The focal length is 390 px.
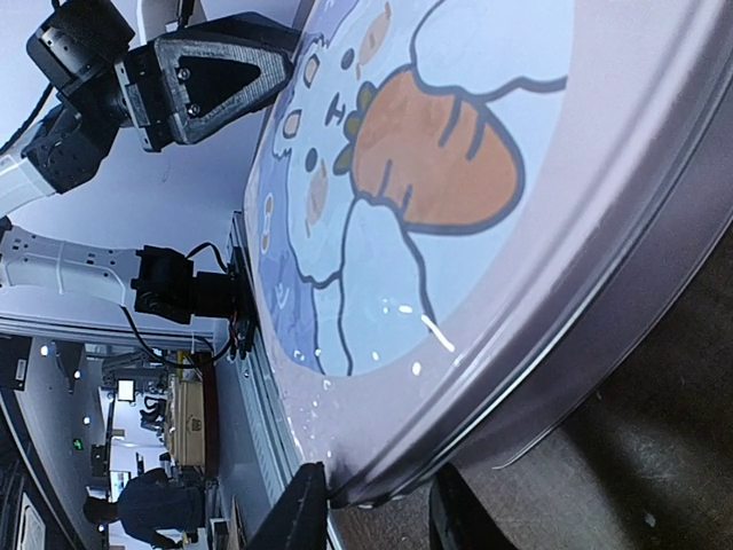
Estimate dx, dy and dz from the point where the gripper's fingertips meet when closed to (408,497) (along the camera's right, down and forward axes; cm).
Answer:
(1.6, 5.4, 7.3)

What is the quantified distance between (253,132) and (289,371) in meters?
0.58

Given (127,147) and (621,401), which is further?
(127,147)

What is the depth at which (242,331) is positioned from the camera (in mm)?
469

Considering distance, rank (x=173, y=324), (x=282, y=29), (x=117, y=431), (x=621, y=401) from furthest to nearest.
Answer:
(x=117, y=431), (x=173, y=324), (x=282, y=29), (x=621, y=401)

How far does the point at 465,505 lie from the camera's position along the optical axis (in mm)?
69

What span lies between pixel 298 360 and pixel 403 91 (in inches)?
2.97

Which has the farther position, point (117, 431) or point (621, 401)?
point (117, 431)

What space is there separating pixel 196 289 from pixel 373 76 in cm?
46.2

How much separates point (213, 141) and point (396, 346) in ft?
2.07

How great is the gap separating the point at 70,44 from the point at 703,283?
1.113ft

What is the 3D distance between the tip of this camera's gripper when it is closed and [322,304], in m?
0.05

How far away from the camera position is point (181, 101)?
18.0cm

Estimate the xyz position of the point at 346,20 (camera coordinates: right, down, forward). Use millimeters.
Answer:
(-9, -84, 112)

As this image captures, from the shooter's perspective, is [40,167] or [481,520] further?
[40,167]

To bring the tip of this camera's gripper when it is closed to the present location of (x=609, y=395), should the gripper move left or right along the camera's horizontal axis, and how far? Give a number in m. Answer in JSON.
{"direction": "right", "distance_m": 0.065}

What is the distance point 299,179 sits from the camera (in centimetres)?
12.0

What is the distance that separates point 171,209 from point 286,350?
64.4 centimetres

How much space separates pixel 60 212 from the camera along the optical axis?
562mm

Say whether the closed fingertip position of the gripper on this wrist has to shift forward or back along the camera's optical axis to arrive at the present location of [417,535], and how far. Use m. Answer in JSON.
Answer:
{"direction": "forward", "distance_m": 0.062}

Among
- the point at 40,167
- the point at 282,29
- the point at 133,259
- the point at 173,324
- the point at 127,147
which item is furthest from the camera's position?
the point at 173,324

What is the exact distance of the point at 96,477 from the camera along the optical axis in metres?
2.67

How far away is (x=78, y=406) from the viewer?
3135 mm

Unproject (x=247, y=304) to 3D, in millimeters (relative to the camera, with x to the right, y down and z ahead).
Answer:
(-152, 40, 461)

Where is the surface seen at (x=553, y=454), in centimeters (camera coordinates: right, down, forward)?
(5.7, 5.7, 10.4)

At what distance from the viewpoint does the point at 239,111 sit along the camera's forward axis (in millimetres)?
180

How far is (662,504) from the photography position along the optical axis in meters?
0.07
